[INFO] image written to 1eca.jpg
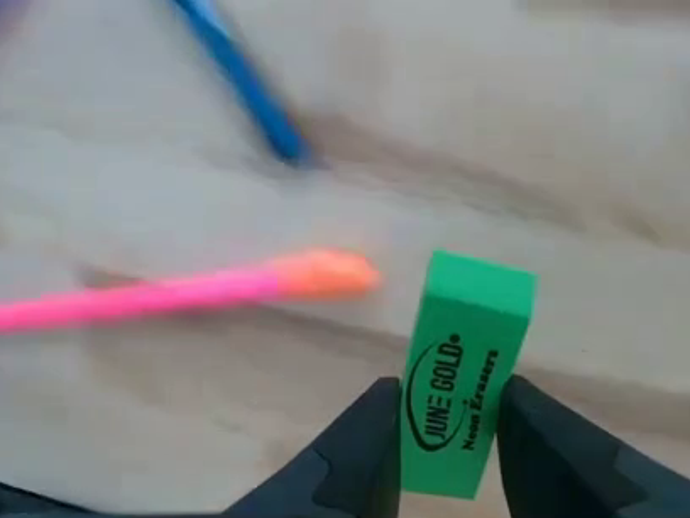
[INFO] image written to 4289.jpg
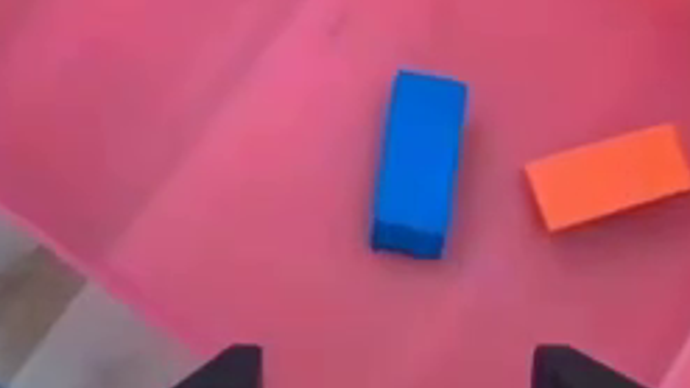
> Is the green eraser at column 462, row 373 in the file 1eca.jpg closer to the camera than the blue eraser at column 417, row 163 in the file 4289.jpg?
yep
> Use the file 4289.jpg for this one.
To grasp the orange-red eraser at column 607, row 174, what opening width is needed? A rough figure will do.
roughly 2 centimeters
